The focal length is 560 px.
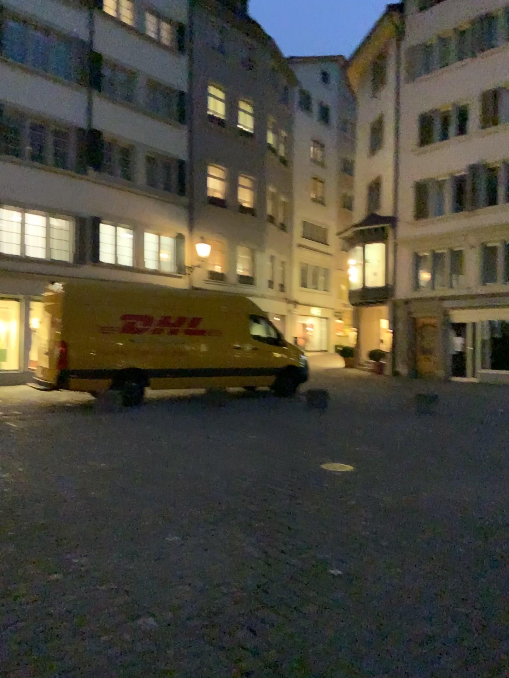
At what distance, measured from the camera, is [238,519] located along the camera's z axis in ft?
13.5

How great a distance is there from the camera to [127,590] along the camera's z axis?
2938 mm

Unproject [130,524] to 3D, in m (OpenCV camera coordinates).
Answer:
(-0.87, 1.36, 3.96)

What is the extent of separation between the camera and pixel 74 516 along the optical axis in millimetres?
4117

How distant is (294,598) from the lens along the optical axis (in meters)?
2.86

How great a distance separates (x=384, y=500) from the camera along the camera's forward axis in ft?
14.9

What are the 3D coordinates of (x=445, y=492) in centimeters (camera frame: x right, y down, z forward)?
(162, 136, 474)

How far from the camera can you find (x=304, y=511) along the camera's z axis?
169 inches

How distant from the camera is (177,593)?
2912 mm

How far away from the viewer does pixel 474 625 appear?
8.50 ft

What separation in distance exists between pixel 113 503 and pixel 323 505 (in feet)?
5.42

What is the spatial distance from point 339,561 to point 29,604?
1715 millimetres

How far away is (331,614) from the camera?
2701mm

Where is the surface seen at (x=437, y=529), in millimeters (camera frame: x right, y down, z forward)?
(1262, 1360, 3855)
